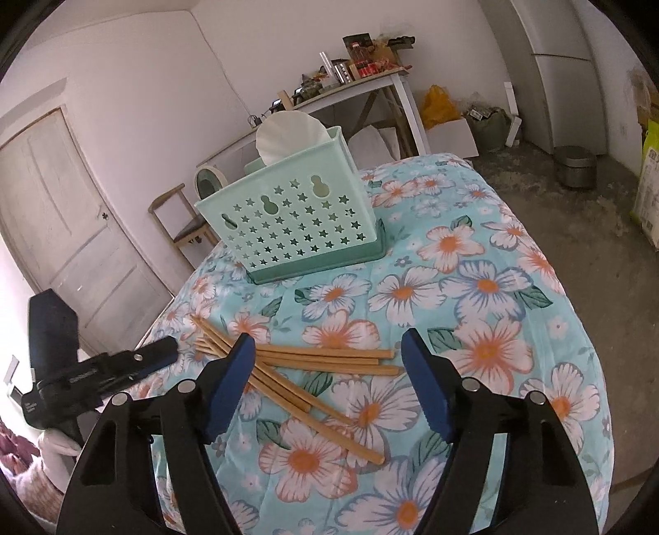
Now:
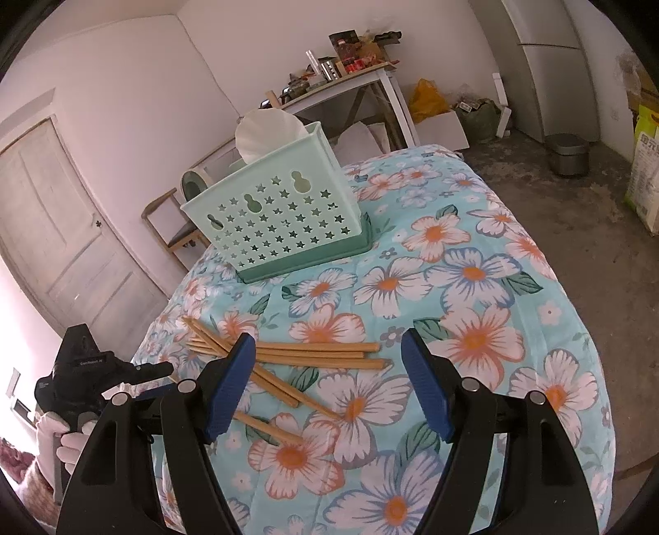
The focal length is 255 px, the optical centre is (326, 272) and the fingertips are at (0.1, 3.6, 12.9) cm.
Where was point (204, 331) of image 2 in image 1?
[213, 330]
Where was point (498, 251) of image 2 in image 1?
[511, 265]
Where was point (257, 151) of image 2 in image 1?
[277, 153]
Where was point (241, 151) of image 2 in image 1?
[261, 152]
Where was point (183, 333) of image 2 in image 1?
[191, 331]
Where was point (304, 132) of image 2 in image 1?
[326, 137]
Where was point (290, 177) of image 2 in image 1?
[309, 181]
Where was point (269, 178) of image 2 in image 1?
[287, 181]
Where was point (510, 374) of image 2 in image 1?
[520, 385]
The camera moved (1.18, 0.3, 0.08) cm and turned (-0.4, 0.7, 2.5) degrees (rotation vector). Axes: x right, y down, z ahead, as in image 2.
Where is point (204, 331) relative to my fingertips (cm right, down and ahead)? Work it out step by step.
Match in image 1: (213, 330)
Lens distortion: too large to triangulate
Estimated depth ≈ 27.2 cm
Right of the camera ≈ -14.4 cm
Down from the camera ≈ 7.0 cm
Offset = (right, down, depth) − fingertips = (-14.4, 7.0, 27.2) − (0.1, 3.6, 12.9) = (-14.5, 3.4, 14.3) cm
Between the fingers? no
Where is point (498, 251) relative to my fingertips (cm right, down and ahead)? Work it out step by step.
Match in image 1: (511, 265)
Lens distortion: too large to triangulate
Estimated depth ≈ 17.6 cm
Right of the camera ≈ 14.4 cm
Down from the camera ≈ -1.7 cm
Offset = (right, down, depth) − fingertips = (14.4, -1.7, 17.6) − (0.1, 3.6, 12.9) = (14.3, -5.3, 4.7) cm
Between the fingers? no
